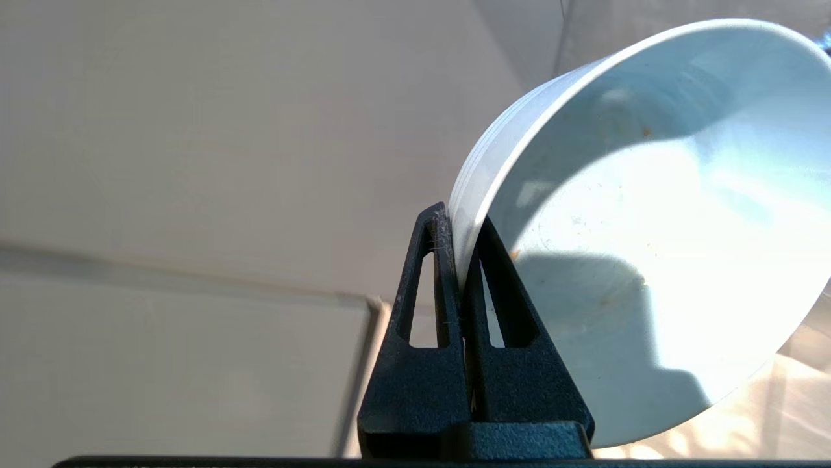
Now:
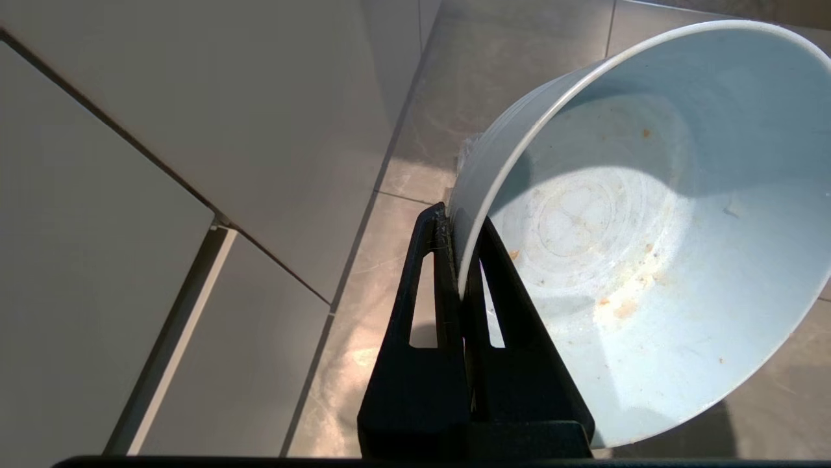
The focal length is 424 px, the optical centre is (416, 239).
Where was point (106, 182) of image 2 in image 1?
[271, 335]
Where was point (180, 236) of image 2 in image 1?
[341, 343]
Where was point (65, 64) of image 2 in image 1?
[219, 263]
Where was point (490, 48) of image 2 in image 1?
out of view
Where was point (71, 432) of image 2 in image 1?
out of view
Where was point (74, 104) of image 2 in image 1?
[233, 290]
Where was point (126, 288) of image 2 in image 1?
[305, 406]
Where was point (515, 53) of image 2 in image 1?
out of view
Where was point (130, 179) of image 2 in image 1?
[290, 321]
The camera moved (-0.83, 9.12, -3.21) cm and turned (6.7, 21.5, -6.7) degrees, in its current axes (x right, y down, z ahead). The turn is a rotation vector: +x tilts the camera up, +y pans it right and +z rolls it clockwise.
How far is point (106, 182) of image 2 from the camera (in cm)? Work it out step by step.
Same point in image 1: (271, 335)
Lens distortion: small
Corrected for the turn = (271, 335) rotated by (-6.7, -21.5, 6.7) degrees = (26, 387)
Disparity in y = 387 - 182 = 205 px
Pixels from centre = 387 - 239 = 148 px
Depth = (focal length * move down - pixels from centre * move ahead) / disparity = (424 * 9.12 - 148 * (-3.21)) / 205 = (3866.88 - (-475.08)) / 205 = 4341.96 / 205 = 21.2 cm
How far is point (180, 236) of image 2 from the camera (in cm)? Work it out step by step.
Same point in image 1: (341, 343)
Lens distortion: small
Corrected for the turn = (341, 343) rotated by (-6.7, -21.5, 6.7) degrees = (130, 398)
Disparity in y = 398 - 236 = 162 px
Pixels from centre = 398 - 239 = 159 px
Depth = (focal length * move down - pixels from centre * move ahead) / disparity = (424 * 9.12 - 159 * (-3.21)) / 162 = (3866.88 - (-510.39)) / 162 = 4377.27 / 162 = 27.0 cm
